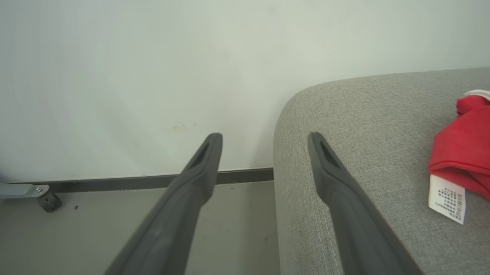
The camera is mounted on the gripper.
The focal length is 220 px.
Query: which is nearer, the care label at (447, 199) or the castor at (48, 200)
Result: Comparing the care label at (447, 199) and the castor at (48, 200), the smaller distance from the camera belongs to the care label.
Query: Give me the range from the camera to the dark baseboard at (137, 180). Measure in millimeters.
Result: The distance from the camera to the dark baseboard at (137, 180) is 640 millimeters.
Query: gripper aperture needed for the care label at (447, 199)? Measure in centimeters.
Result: The real-world width of the care label at (447, 199) is close to 2.7 centimeters.
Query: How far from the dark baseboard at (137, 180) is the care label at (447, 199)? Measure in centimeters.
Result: Measured point to point, the care label at (447, 199) and the dark baseboard at (137, 180) are 73.3 centimeters apart.
